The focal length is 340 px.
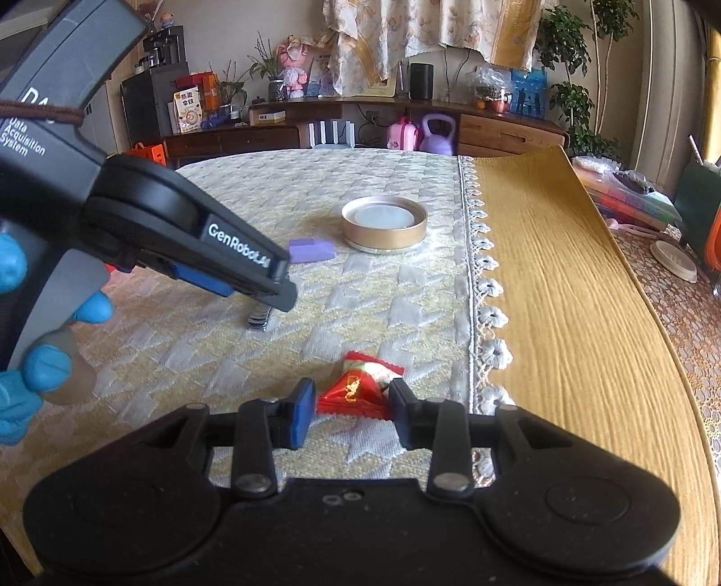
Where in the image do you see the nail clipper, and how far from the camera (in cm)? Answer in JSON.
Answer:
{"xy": [259, 318], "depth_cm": 21.2}

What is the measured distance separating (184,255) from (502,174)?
0.500 meters

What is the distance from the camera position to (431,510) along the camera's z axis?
1.97 inches

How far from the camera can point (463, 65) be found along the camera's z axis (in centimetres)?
137.1

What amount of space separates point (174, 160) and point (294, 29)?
1.224m

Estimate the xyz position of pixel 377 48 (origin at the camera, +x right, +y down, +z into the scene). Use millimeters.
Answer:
(120, -1335, 1345)

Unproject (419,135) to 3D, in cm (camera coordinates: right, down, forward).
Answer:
(32.3, -85.4, 148.9)

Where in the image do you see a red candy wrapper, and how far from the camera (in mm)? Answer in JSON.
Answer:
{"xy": [360, 387], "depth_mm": 131}

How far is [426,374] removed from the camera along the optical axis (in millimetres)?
179

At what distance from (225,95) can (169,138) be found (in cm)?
49.4

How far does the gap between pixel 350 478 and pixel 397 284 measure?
0.145m

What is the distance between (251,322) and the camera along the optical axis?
0.209 metres

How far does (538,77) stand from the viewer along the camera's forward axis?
1.209 meters

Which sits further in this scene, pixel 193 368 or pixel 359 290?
pixel 359 290

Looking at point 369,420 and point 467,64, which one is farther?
point 467,64

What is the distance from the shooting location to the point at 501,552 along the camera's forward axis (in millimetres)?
39

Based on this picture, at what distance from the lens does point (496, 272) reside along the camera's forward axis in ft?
0.833

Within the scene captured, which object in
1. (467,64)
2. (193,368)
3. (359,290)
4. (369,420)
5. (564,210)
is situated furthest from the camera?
(467,64)

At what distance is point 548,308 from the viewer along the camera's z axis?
21.9cm
